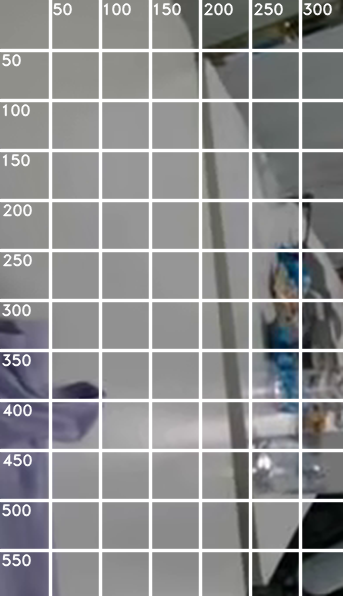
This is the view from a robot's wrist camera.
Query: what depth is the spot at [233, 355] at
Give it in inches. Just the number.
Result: 24.8
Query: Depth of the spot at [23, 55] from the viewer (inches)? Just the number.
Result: 12.3
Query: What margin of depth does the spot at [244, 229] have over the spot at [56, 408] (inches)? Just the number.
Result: 19.1
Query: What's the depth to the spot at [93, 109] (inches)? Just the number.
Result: 15.1
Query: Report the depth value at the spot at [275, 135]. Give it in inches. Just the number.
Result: 104.4
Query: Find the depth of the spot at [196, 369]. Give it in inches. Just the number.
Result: 19.7
